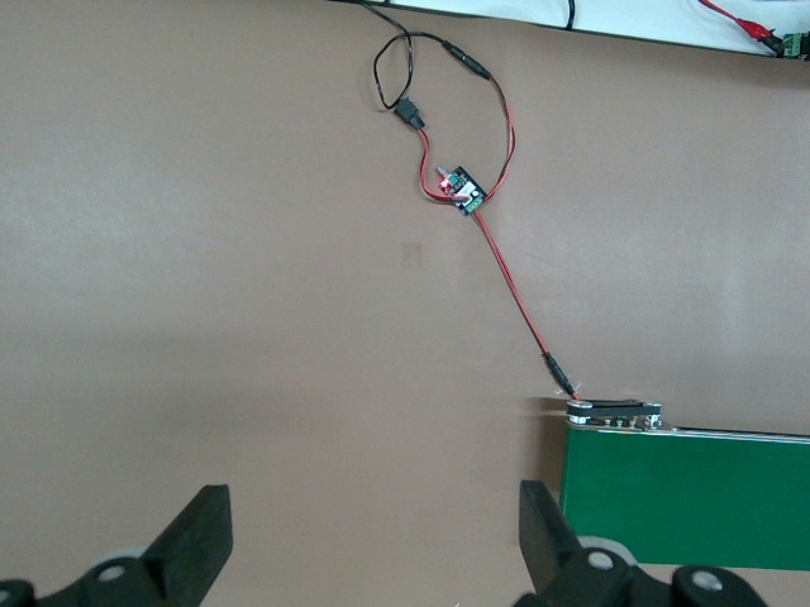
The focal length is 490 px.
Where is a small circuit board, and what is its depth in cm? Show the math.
Pixel: (457, 183)
Opposite edges: (441, 166), (478, 208)
Size in the image = sqrt((478 - 441)^2 + (208 - 166)^2) = 56 px
Actual size ≈ 6.6 cm
Distance from the camera = focal length * actual size / size in the image = 490 * 6.6 / 56 = 57.8 cm
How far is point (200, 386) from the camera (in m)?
0.573
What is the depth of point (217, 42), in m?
0.551
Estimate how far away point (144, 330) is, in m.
0.565
